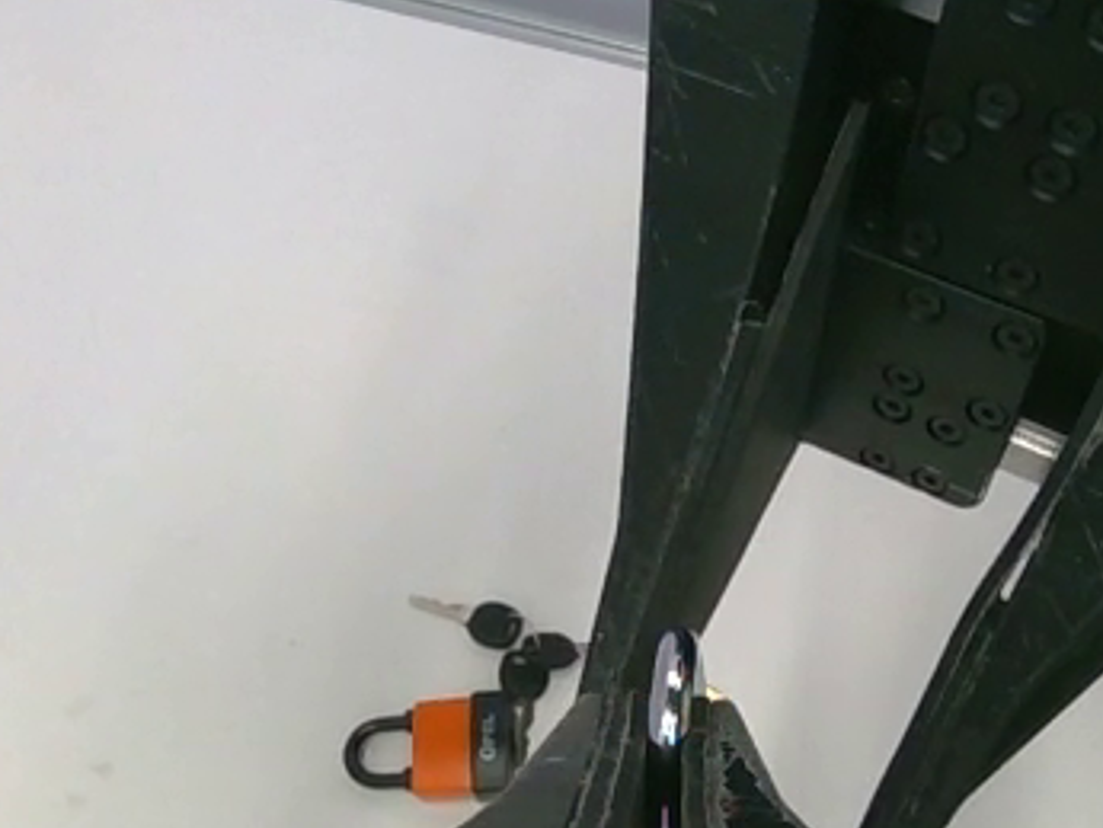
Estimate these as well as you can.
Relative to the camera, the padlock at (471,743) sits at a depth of 20.9 in.
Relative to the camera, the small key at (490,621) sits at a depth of 22.6 in.
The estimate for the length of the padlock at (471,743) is 3.1 in.
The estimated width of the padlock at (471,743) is 1.6 in.
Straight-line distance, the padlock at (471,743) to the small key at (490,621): 2.6 in.
